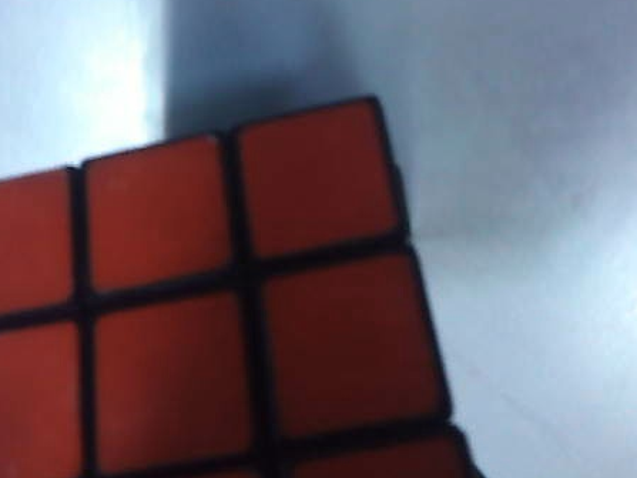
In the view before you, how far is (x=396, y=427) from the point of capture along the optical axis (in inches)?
2.94

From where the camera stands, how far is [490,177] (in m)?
0.124

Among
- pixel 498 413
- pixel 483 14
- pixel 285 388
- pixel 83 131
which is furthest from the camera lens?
pixel 498 413

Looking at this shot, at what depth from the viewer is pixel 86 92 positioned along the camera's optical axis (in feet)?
0.403

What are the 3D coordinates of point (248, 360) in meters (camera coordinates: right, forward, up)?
(-0.008, 0.076, -0.014)

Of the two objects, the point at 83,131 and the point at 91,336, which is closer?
the point at 91,336

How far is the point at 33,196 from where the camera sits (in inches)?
3.30

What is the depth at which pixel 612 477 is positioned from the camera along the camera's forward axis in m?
0.182

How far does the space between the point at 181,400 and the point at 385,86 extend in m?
0.066

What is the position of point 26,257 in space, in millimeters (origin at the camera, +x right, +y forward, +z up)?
(-36, 81, -2)

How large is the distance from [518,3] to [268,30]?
0.135 feet

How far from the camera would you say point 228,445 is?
7.4cm

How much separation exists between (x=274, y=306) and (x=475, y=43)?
0.059 metres

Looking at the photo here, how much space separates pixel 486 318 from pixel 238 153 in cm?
8.6

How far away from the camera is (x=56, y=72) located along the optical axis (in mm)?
121

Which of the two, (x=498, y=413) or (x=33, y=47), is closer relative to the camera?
(x=33, y=47)

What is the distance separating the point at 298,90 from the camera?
11.7cm

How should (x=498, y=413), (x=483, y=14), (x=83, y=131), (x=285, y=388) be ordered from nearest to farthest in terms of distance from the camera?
(x=285, y=388) → (x=483, y=14) → (x=83, y=131) → (x=498, y=413)

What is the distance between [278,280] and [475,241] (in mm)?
68

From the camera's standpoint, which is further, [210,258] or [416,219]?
[416,219]

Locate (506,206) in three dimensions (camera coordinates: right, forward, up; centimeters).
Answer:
(3.7, 12.7, 0.6)

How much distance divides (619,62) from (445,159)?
0.109 ft

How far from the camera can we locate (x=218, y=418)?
0.075 metres
